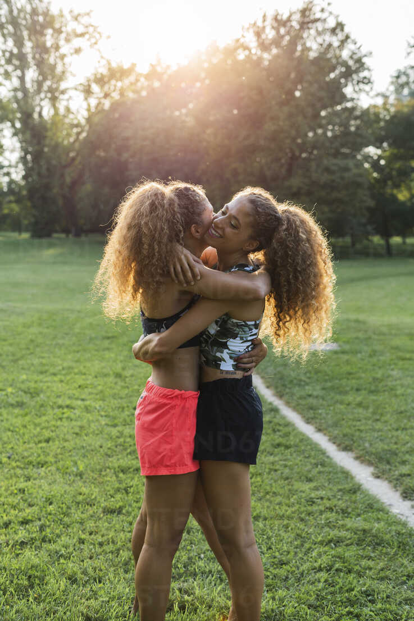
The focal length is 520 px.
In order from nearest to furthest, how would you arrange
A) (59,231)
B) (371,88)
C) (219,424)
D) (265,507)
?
1. (219,424)
2. (265,507)
3. (371,88)
4. (59,231)

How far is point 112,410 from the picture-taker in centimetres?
609

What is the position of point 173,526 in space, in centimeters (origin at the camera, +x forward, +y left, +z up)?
(217, 14, -90)

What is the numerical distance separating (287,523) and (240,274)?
2.34m

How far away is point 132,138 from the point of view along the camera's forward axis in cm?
3559

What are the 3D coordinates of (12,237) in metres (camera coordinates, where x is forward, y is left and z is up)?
(54.12, 20.08, 7.57)

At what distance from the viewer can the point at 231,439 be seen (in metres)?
2.15

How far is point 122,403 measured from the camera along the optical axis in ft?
20.7

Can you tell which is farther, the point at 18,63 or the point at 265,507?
the point at 18,63

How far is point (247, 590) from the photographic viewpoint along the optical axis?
223 centimetres

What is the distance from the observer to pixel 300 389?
7070mm

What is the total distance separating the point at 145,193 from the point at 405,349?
790 centimetres

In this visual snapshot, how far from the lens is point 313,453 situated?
5.01 meters

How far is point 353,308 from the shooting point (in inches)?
561

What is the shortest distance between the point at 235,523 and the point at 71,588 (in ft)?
4.66

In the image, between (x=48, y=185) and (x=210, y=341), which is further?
(x=48, y=185)

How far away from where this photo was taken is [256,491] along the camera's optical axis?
427cm

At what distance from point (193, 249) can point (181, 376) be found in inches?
21.5

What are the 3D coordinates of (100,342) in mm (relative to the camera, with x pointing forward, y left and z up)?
(9523, 1940, -587)

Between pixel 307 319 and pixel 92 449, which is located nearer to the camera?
pixel 307 319

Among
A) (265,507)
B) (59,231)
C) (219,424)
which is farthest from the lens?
(59,231)

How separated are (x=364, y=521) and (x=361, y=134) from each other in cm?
3207

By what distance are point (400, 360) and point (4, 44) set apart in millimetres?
41007
